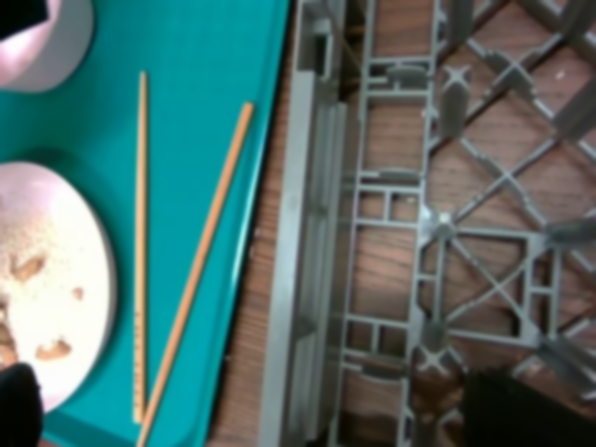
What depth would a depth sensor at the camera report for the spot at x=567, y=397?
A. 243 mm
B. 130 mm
A
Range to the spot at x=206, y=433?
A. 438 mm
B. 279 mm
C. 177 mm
B
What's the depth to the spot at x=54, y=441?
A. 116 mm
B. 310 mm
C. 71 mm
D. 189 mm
B
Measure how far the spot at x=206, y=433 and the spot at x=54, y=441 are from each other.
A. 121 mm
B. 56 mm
A
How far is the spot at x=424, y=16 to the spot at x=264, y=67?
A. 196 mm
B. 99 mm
B
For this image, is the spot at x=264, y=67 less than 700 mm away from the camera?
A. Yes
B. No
A
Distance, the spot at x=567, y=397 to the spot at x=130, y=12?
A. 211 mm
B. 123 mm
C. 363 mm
C
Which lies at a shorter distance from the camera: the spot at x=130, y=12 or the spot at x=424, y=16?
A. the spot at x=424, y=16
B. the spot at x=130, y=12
A
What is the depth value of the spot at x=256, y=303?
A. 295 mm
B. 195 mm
A
